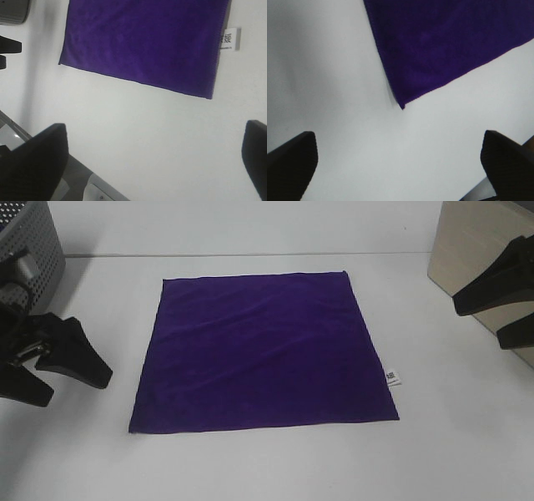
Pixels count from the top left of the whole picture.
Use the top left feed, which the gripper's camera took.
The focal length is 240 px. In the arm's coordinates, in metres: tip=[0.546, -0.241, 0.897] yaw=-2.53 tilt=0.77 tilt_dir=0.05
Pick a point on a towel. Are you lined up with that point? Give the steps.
Towel: at (149, 27)
Going straight down, the gripper lands at: (251, 109)
Error right in the picture ~ -0.137 m
Error up in the picture ~ 0.102 m
Picture right, in the arm's axes = (cos(yaw), sin(yaw)) = (cos(-2.53), sin(-2.53)) = (-0.819, -0.574)
Picture up, in the arm's axes = (-sin(yaw), cos(yaw)) = (0.574, -0.819)
Move = error right * picture right + error up * picture up = -0.137 * (-0.819, -0.574) + 0.102 * (0.574, -0.819) = (0.171, -0.005) m
New position = tip + move = (0.546, -0.241) + (0.171, -0.005) = (0.717, -0.246) m
Distance to move = sqrt(0.171**2 + (-0.005)**2) = 0.171 m
Lined up (within 0.02 m)? 0.171 >= 0.02, so no
